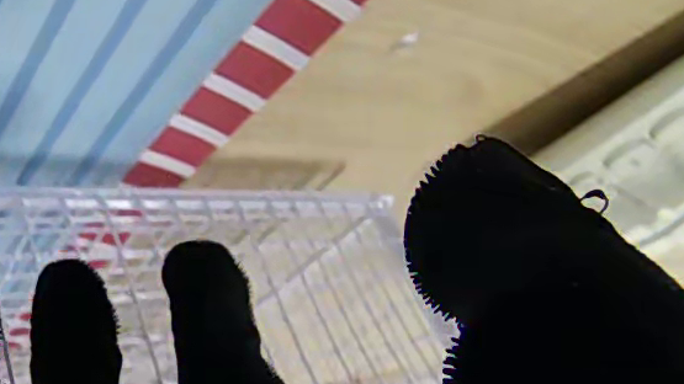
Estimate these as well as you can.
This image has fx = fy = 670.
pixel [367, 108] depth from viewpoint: 25.4 cm.
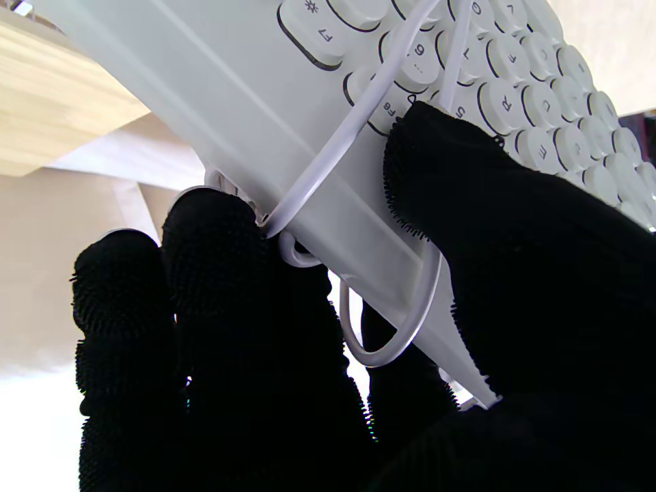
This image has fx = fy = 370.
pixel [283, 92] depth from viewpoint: 9.3 cm.
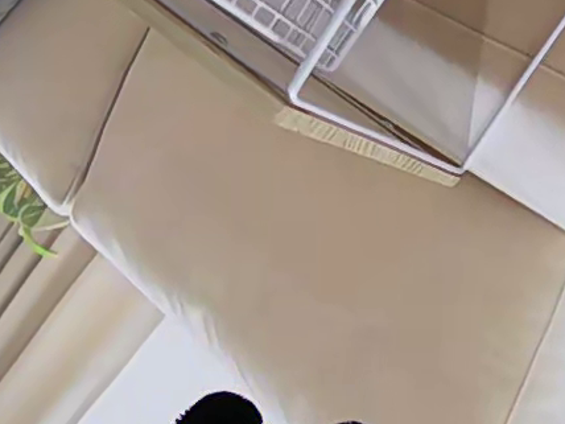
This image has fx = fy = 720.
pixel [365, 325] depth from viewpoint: 48.0 cm.
